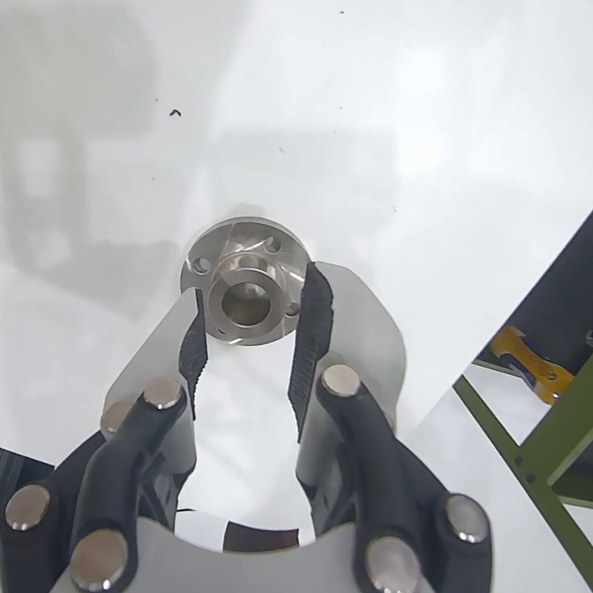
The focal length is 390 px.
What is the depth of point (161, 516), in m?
0.077
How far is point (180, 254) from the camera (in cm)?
16.4
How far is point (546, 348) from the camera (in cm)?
70.1
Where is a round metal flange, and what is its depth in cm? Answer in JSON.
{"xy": [246, 267], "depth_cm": 14.6}
